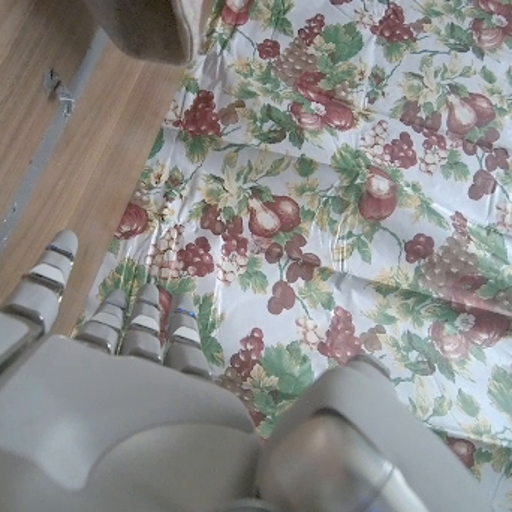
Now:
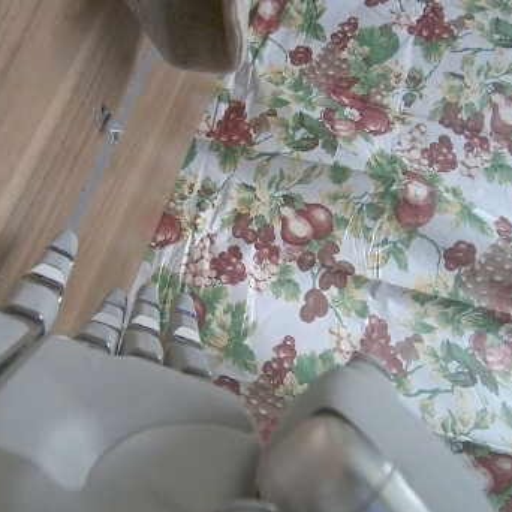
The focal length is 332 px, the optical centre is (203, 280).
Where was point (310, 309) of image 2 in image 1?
[278, 301]
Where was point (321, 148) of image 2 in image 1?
[288, 141]
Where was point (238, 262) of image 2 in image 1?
[206, 254]
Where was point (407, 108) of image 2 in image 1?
[371, 105]
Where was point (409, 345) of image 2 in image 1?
[372, 335]
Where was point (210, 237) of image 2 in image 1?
[177, 228]
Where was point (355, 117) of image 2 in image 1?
[321, 112]
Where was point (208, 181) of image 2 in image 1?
[176, 172]
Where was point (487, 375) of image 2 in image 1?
[444, 363]
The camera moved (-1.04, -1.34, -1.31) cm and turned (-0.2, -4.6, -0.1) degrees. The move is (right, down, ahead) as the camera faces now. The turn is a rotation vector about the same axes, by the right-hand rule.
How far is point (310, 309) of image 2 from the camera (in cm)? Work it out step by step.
Same point in image 1: (278, 301)
Lens distortion: small
Corrected for the turn = (278, 301) rotated by (0.2, 4.6, 0.1) degrees = (307, 300)
Parallax in y = 300 - 309 = -9 px, too small to triangulate
Estimated depth ≈ 52.3 cm
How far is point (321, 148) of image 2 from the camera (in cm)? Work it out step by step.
Same point in image 1: (288, 141)
Lens distortion: small, but non-square pixels can throw off triangulation
Estimated depth ≈ 55.1 cm
